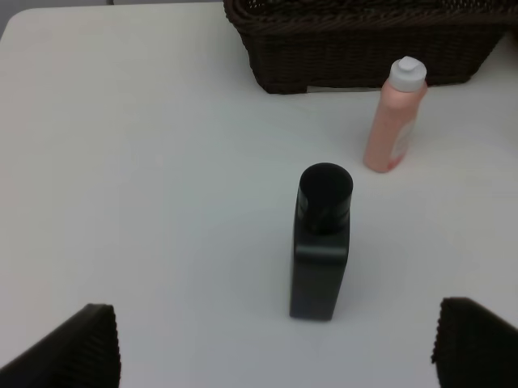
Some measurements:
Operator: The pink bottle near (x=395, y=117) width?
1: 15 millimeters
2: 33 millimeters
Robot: 2: 33 millimeters
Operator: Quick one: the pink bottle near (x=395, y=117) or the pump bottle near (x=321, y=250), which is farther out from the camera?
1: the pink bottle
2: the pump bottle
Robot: 1: the pink bottle
